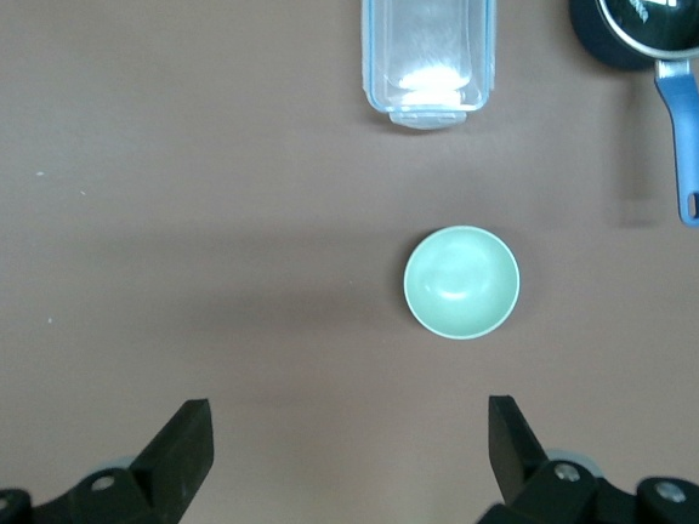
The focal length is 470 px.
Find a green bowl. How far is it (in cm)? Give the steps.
Location: (460, 282)
Edges: (404, 282), (518, 282)
Apparent size = 518 − 404 = 114 px
True size ≈ 13.6 cm
Depth = focal length × true size ÷ apparent size = 470 × 13.6 ÷ 114 = 56.1 cm
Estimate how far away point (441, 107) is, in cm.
51.4
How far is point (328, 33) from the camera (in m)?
0.562
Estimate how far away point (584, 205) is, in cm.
58.2
